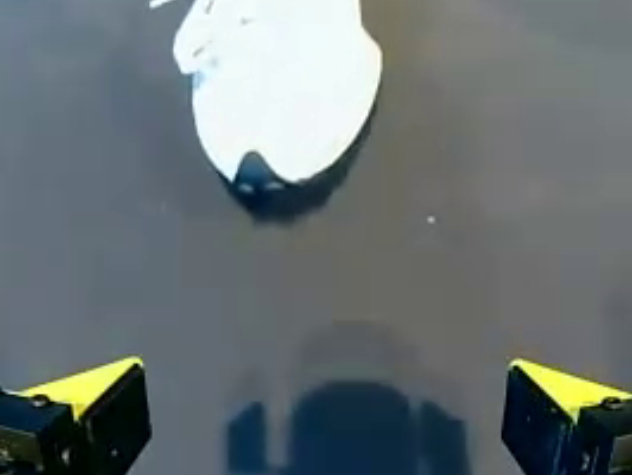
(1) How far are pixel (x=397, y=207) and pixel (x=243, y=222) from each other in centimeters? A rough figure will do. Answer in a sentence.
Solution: Measured point to point, pixel (x=397, y=207) and pixel (x=243, y=222) are 9 cm apart.
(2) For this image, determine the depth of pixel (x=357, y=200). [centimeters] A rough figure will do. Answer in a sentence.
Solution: Judging by eye, pixel (x=357, y=200) is 29 cm from the camera.
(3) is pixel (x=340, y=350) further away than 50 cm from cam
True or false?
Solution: false
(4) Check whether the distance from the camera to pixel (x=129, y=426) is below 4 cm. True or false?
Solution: false
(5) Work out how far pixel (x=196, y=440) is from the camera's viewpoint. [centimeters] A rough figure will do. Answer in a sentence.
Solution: From the lens, pixel (x=196, y=440) is about 26 cm away.
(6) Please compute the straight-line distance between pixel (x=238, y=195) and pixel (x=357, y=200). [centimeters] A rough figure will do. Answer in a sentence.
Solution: The actual distance between pixel (x=238, y=195) and pixel (x=357, y=200) is close to 7 cm.
